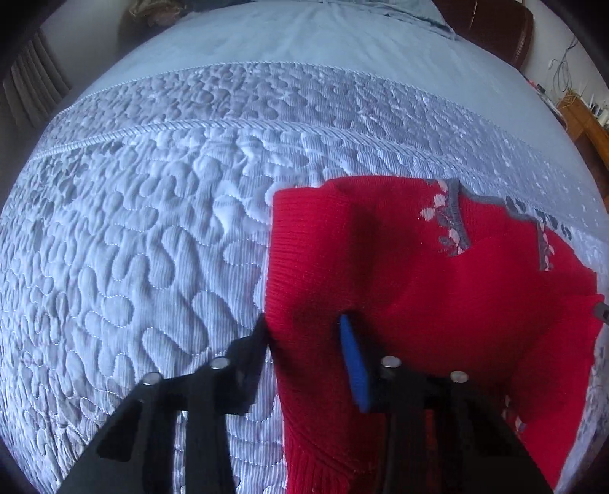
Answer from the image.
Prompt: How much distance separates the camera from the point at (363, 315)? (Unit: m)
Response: 0.12

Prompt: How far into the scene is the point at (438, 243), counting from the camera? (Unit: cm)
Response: 15

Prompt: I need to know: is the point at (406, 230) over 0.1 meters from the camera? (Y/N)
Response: Y

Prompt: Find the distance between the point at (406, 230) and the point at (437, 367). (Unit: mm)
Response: 92

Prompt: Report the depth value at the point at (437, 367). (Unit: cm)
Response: 11

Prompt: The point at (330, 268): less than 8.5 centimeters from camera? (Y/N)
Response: N

